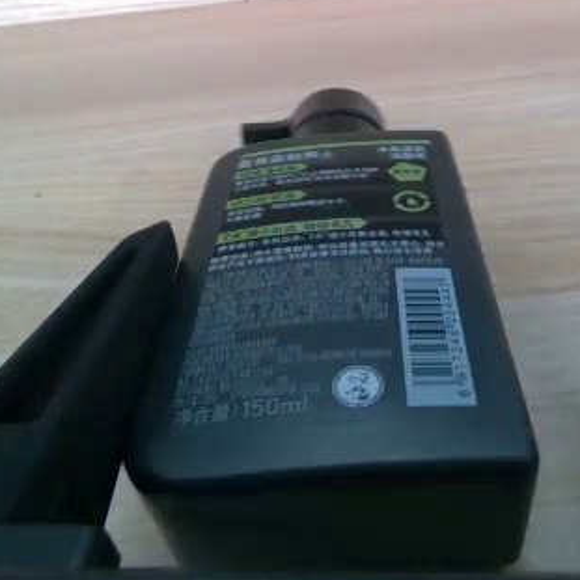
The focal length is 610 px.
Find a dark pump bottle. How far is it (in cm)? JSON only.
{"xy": [332, 450], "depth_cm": 8.6}
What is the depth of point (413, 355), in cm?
9.8
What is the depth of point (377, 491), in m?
0.086
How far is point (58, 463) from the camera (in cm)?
7.2
